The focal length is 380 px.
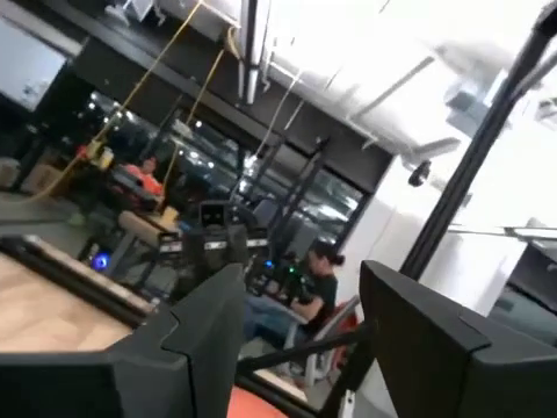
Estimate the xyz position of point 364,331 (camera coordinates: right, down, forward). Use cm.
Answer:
(17.6, 25.0, 76.9)

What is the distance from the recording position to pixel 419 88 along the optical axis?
3.832 meters

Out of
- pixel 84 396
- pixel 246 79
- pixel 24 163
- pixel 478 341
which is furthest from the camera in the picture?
pixel 24 163

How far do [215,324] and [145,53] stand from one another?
5.396 metres

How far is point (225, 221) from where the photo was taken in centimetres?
65.8

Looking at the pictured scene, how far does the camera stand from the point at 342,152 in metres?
5.343

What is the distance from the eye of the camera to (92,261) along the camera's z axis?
2.423 m

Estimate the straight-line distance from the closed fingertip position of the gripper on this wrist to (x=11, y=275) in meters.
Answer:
0.711

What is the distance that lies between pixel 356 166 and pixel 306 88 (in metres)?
1.277

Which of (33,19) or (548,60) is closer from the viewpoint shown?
(548,60)

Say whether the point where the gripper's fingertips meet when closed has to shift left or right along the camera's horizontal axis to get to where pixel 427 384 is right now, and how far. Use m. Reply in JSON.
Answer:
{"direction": "right", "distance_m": 0.021}

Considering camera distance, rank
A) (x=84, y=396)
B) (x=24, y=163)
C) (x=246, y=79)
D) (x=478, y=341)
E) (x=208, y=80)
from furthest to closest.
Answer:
1. (x=208, y=80)
2. (x=24, y=163)
3. (x=246, y=79)
4. (x=478, y=341)
5. (x=84, y=396)

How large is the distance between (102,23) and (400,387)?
222.88 inches

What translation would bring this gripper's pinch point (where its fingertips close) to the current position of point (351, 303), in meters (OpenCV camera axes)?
(0.496, 0.637, 2.514)

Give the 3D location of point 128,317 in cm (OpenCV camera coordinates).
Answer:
(-29.5, 21.2, 72.2)

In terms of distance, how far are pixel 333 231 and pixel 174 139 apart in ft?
7.996

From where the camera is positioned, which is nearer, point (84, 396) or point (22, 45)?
point (84, 396)

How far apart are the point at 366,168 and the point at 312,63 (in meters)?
1.674

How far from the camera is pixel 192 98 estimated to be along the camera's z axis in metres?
4.868

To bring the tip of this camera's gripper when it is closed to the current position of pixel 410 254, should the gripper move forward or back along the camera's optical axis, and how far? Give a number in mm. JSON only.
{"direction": "forward", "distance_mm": 682}

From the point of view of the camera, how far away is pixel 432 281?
14.240ft

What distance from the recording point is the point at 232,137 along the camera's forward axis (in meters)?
4.957

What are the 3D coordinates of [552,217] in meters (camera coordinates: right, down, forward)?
(2.550, 0.081, 3.547)

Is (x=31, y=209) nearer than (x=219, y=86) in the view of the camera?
Yes

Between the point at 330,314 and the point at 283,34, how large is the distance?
124.76 inches

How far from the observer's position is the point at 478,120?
9.762 feet

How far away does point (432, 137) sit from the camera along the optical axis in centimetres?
452.7
